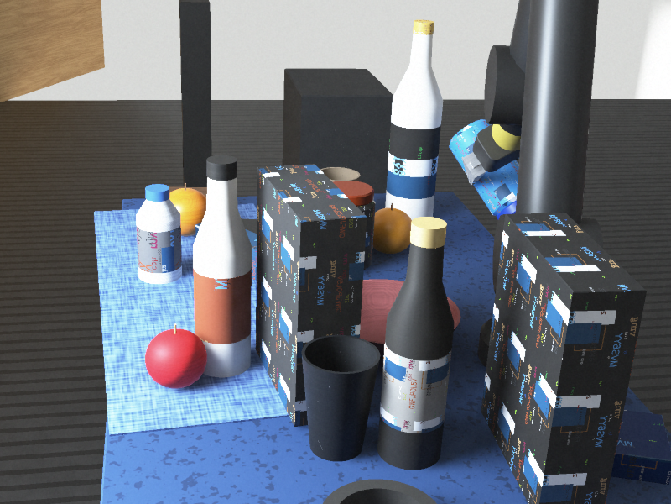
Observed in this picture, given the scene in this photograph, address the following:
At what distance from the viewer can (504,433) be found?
863 millimetres

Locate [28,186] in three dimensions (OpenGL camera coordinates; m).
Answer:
(-1.345, 0.288, -4.014)

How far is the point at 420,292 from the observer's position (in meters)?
0.79

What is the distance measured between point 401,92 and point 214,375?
0.58 meters

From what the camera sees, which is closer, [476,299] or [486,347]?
[486,347]

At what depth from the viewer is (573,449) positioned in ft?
2.49

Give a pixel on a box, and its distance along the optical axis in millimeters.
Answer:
[304, 272], 830 millimeters

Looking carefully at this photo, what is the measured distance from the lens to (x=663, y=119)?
5610 mm

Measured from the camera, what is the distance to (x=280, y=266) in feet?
2.92

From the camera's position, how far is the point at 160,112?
5.24 metres

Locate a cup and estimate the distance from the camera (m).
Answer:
(339, 394), 0.810 m

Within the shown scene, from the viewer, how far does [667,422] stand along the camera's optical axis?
249.1 centimetres

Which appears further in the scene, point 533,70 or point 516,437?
point 533,70

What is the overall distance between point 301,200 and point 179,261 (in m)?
0.38

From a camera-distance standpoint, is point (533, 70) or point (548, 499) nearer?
point (548, 499)

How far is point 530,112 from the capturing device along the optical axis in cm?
95.5

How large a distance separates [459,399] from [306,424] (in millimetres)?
169

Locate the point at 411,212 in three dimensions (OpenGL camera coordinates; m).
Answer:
(0.117, 0.061, -1.413)

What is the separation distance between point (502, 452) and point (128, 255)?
0.61m
